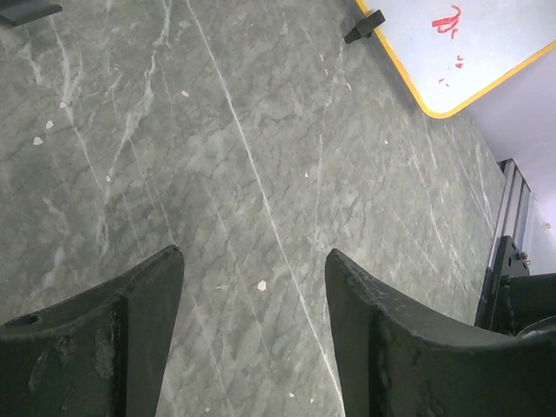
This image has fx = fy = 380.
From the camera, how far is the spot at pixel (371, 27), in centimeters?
37.5 cm.
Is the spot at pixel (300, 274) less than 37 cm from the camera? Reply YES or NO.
YES.
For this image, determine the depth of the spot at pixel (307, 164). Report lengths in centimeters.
29.6 cm.
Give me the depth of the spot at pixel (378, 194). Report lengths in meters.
0.350 m.
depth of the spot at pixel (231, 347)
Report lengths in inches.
8.3 in.
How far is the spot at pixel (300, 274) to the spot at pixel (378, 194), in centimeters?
13.2 cm.
